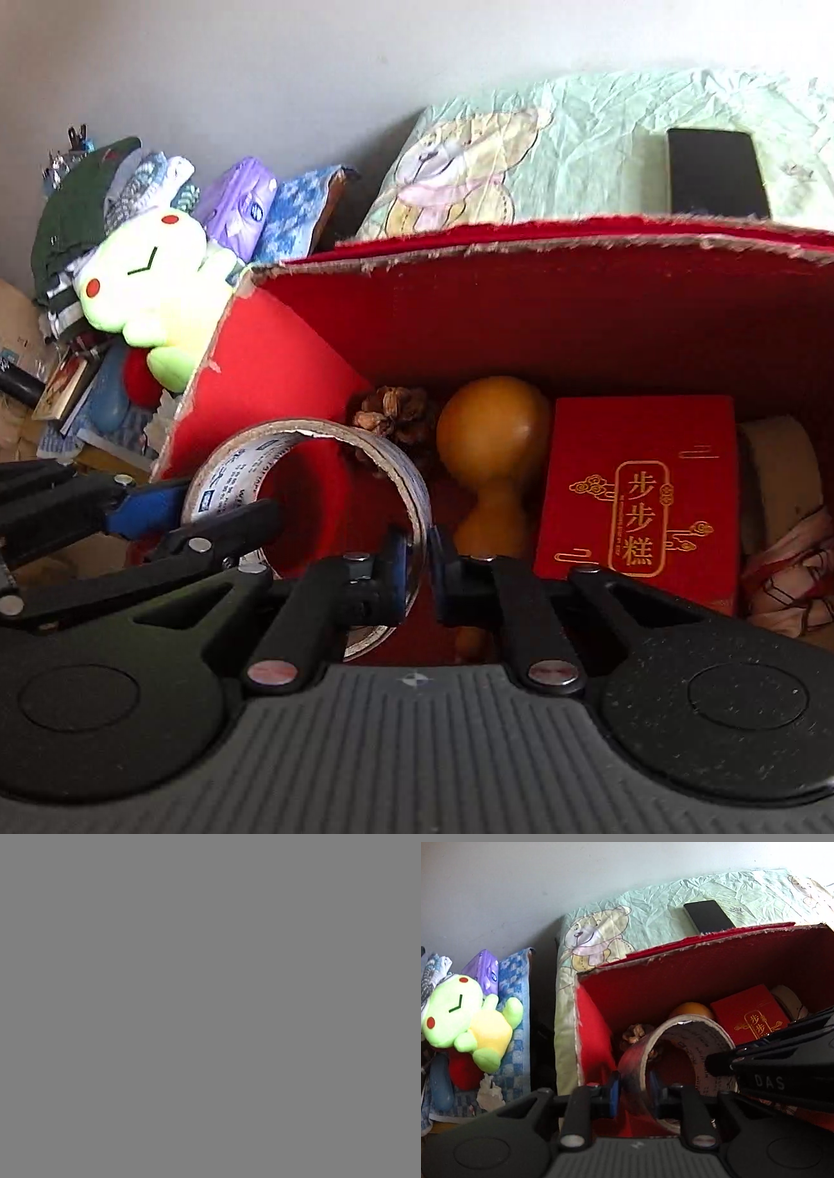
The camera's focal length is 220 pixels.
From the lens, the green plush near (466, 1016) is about 29.1cm away.
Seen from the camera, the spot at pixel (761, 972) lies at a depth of 23.0cm.
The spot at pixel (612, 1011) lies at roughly 25.3cm from the camera.
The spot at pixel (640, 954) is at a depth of 19.9cm.
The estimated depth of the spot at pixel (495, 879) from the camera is 40.9cm.
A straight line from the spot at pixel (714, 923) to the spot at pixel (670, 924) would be 8.5cm long.
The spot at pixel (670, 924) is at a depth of 41.0cm.
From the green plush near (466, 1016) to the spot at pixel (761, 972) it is 42.3cm.
